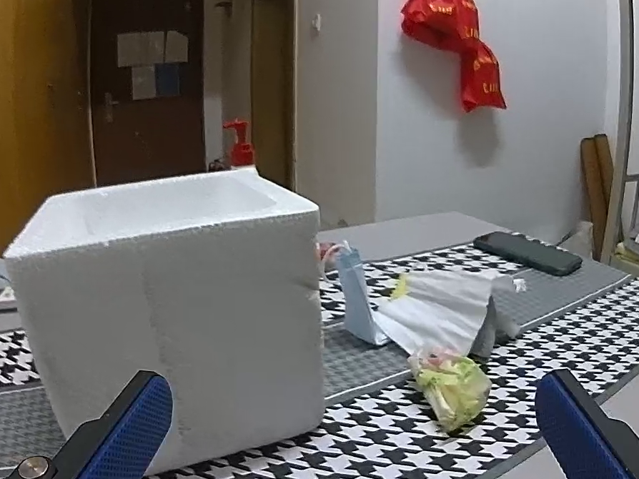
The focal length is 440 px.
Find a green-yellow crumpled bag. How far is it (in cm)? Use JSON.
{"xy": [452, 382], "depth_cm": 30.2}
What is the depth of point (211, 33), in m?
3.487
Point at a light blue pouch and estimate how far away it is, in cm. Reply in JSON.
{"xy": [360, 297], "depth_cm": 39.7}
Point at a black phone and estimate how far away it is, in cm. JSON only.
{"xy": [528, 254], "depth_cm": 60.7}
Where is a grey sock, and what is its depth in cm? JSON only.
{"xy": [442, 312], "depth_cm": 40.1}
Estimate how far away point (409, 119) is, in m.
1.622
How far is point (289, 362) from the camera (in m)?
0.266
